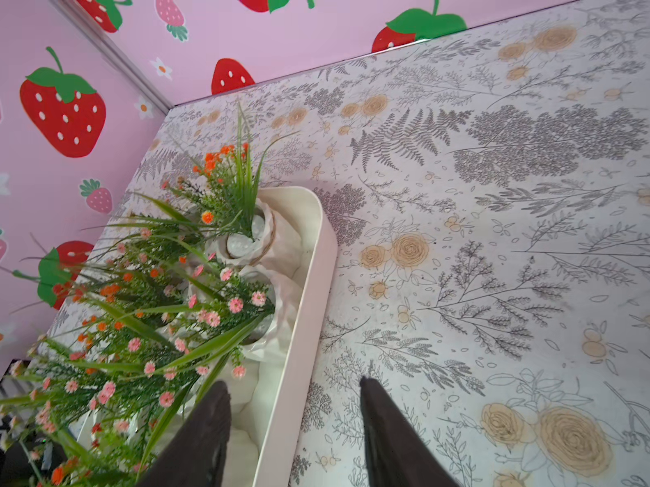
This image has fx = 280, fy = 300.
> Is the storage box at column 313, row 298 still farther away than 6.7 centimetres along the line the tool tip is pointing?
Yes.
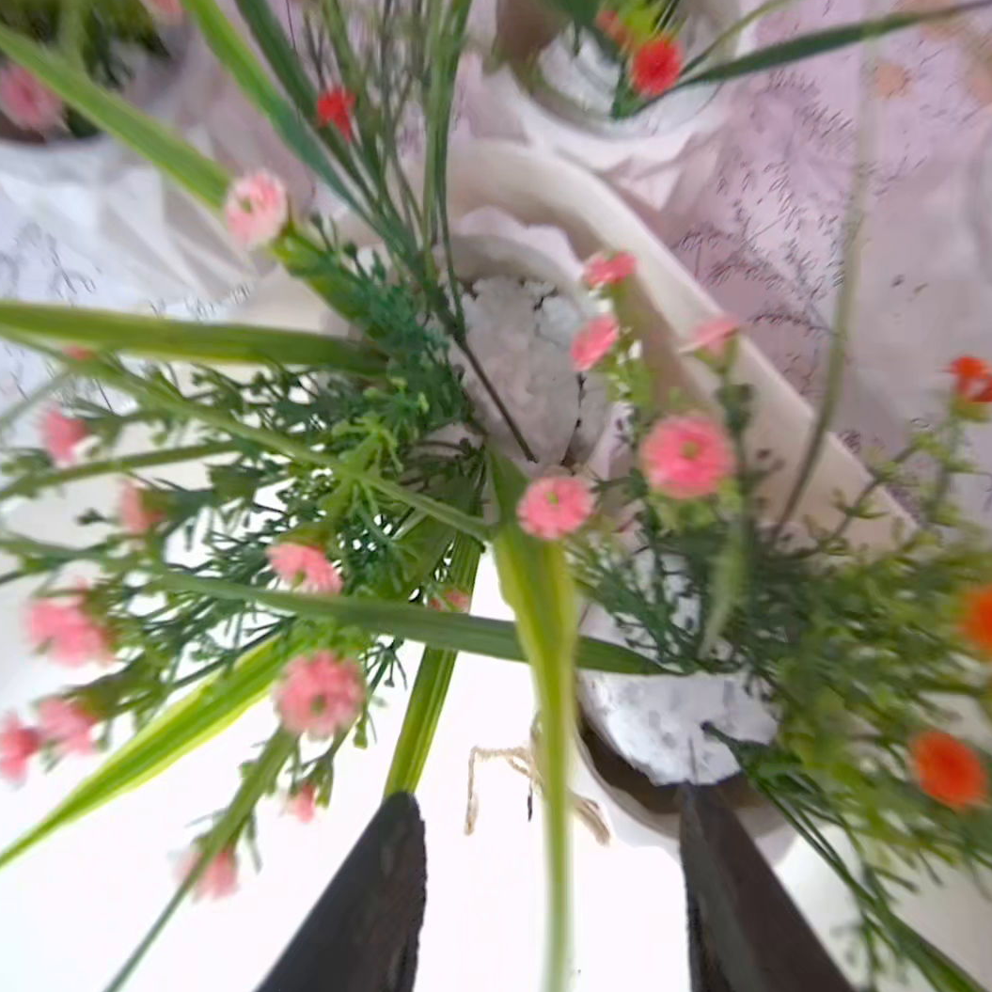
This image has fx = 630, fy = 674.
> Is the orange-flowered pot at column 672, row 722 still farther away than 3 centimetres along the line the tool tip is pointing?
Yes.
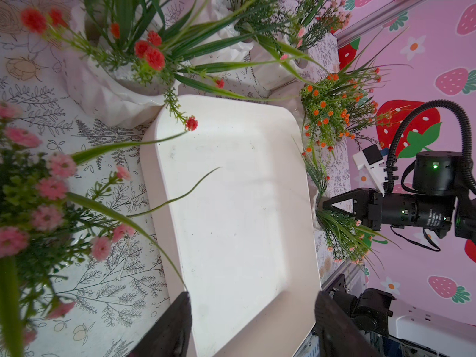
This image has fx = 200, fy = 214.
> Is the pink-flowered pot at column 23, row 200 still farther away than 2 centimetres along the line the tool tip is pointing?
No.
